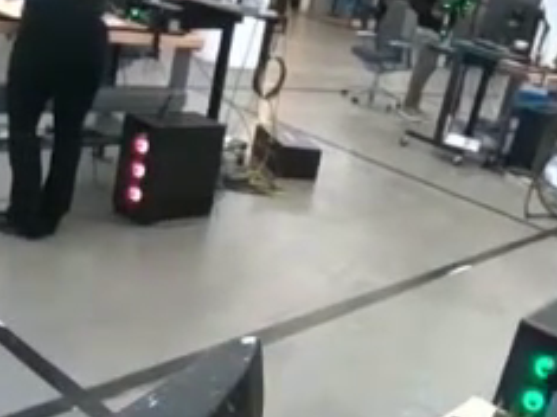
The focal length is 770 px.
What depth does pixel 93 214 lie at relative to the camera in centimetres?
372.1

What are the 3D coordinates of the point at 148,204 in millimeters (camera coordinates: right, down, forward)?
(-597, -11, 3695)

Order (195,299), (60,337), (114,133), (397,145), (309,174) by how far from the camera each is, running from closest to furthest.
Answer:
(60,337), (195,299), (114,133), (309,174), (397,145)

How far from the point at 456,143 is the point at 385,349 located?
2.985 m

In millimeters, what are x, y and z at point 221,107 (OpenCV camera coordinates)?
(-310, -569, 4506)

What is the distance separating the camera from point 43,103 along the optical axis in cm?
315.1

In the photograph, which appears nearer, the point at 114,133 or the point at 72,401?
the point at 72,401

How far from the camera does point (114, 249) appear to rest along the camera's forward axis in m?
3.422

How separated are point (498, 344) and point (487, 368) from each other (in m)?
0.245

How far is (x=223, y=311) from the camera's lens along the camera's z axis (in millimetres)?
3062

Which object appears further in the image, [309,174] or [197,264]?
[309,174]

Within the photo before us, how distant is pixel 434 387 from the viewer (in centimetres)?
280.5

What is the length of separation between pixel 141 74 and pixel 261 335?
5.876 ft

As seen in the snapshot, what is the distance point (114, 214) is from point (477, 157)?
296.6cm

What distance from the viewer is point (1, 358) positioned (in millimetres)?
2473

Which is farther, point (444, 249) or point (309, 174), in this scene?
point (309, 174)

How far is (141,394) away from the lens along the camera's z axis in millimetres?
2419

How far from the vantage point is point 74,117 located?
10.596 feet

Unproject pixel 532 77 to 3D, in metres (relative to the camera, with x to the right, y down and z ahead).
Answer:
(1.751, -0.905, 5.199)

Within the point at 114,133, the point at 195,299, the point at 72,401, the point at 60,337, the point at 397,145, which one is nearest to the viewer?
the point at 72,401

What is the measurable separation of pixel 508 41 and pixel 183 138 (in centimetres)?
263.3

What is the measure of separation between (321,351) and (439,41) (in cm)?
310.5

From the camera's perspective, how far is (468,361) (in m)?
3.043
